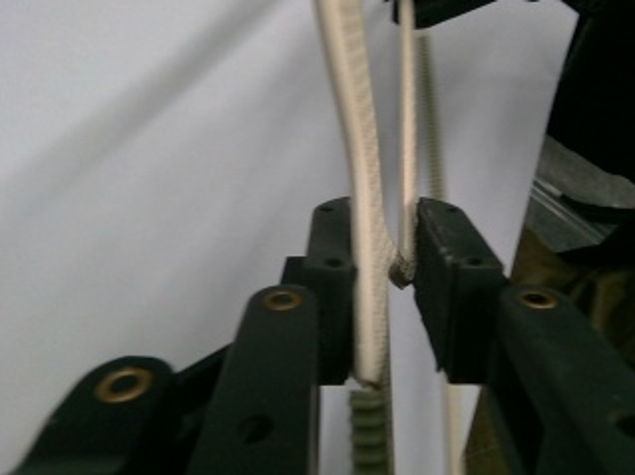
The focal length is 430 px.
Q1. Between point (x=460, y=120) and point (x=34, y=138), what's the distance, in centimeters?
A1. I get 22.8 centimetres.

Q2. What distance separates point (x=466, y=259) from the camera, in centimeters?
A2. Maybe 8.2 centimetres.

Q3. Distance from camera: which is greater, point (x=460, y=120) or point (x=34, y=138)?
A3. Point (x=460, y=120) is further away.

Q4. Next, the distance between point (x=450, y=336) and point (x=136, y=24). Give it in centimeters.
A4. Looks like 21.8 centimetres.

Q5. I want to know how far point (x=450, y=336) is from the camera. Give it in centimeters.
A5. It's roughly 8.4 centimetres from the lens.

